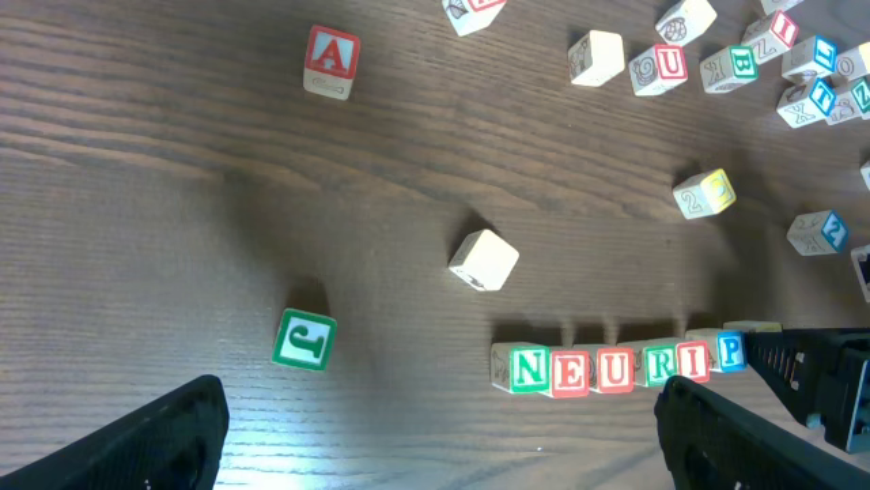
**Question:** If the gripper pushed the pale-sided cube seen at (596, 55) sideways away from itself, which way would the pale-sided cube seen at (596, 55) slide, left or right, from the camera's view? Answer in JSON.
**Answer:** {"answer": "right"}

**Question:** With a horizontal ruler's zero at the left edge of the photo, which has the larger reading, the yellow-faced cube seen at (704, 195) or the green cube seen at (306, 332)? Answer in JSON.
**Answer:** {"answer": "the yellow-faced cube"}

**Question:** If the picture were mirrored vertically, on which side of the yellow-faced cube seen at (704, 195) would the green cube seen at (306, 332) show up, left or right? Answer in JSON.
**Answer:** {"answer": "left"}

**Question:** In a top-to-bottom list of what's in the photo, would the pale-sided cube seen at (596, 55) be placed after the green cube seen at (306, 332)? Answer in JSON.
**Answer:** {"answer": "no"}

